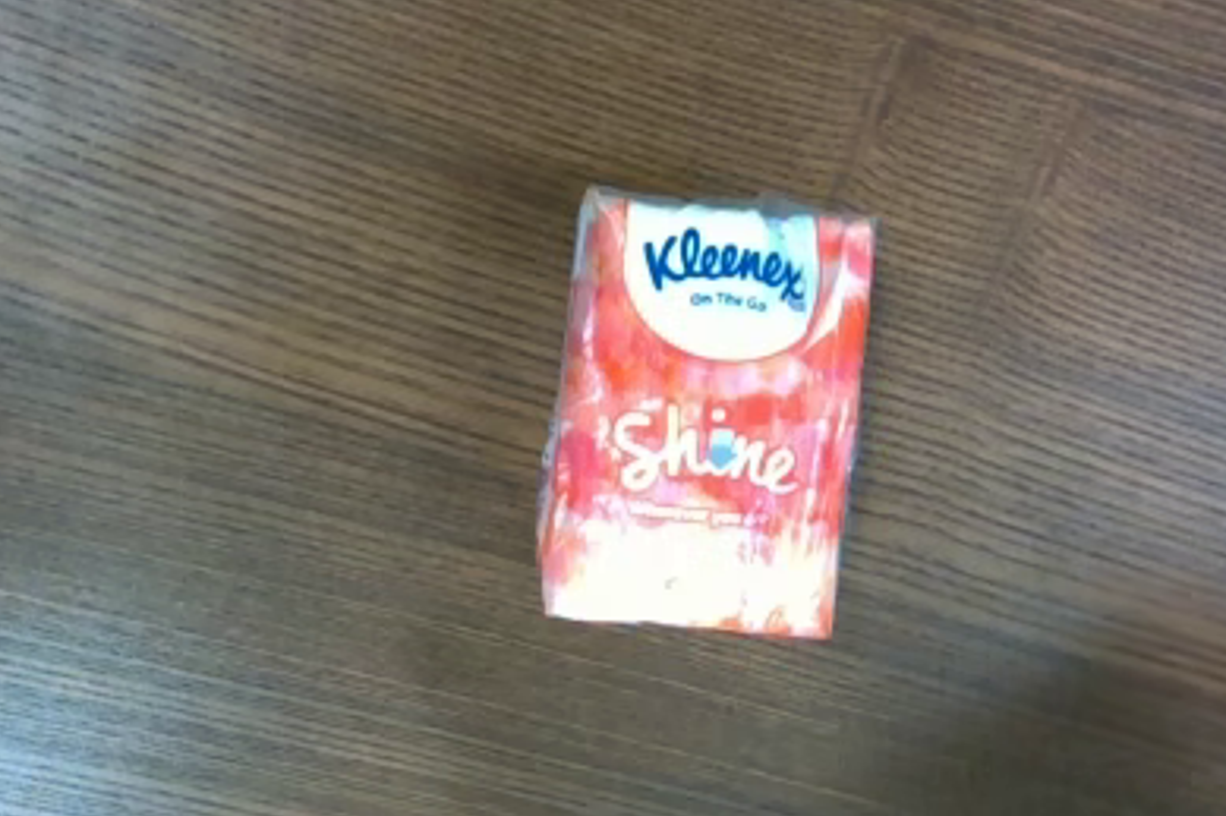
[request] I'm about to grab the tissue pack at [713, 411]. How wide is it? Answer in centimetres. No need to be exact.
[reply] Approximately 5 cm
